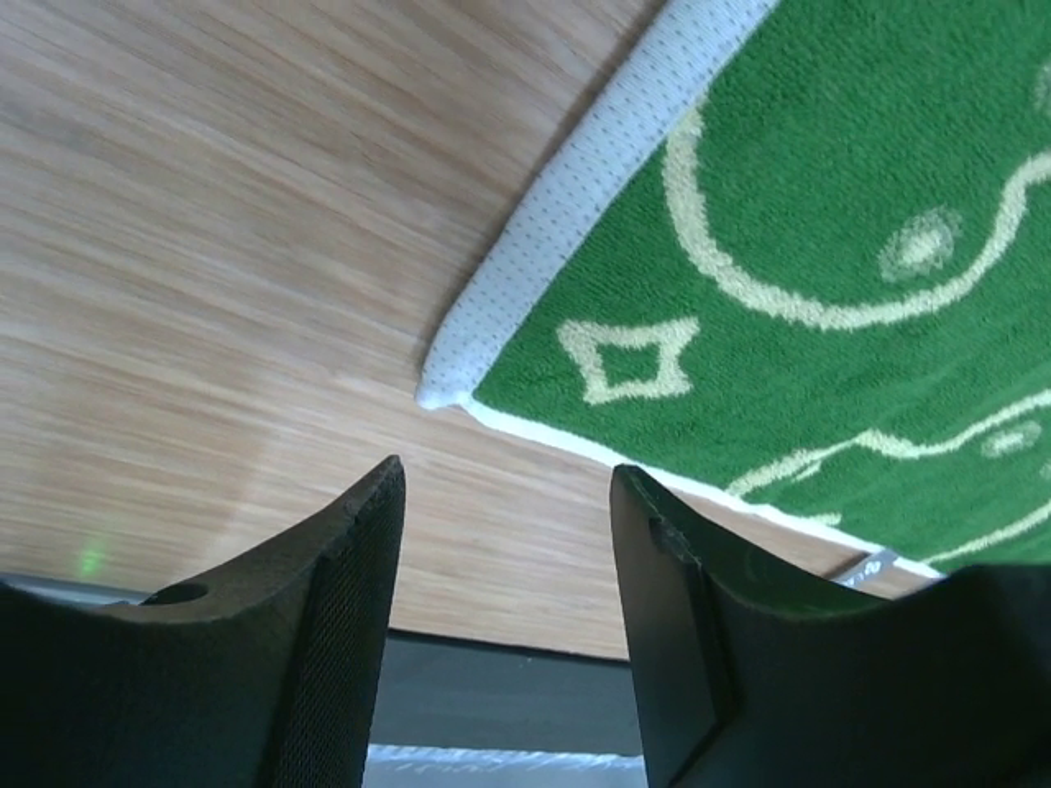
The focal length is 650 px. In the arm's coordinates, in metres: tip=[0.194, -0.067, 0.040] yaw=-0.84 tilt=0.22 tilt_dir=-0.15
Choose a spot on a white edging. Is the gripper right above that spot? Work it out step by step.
White edging: at (495, 419)
Going straight down, the gripper lands at: (493, 390)
Gap right in the image ≈ 0.001 m
Gap up in the image ≈ -0.013 m
Image right, in the arm's axes = (cos(yaw), sin(yaw)) = (cos(-0.84), sin(-0.84)) = (0.667, -0.745)
Image up, in the arm's axes = (-sin(yaw), cos(yaw)) = (0.745, 0.667)
Move = gap right · image right + gap up · image up = 0.001 · (0.667, -0.745) + (-0.013) · (0.745, 0.667) = (-0.009, -0.009) m
New position = tip + move = (0.194, -0.067) + (-0.009, -0.009) = (0.185, -0.076) m
Distance to move = √((-0.009)² + (-0.009)²) = 0.013 m
Lined up (within 0.02 m)? 0.013 < 0.02, so yes
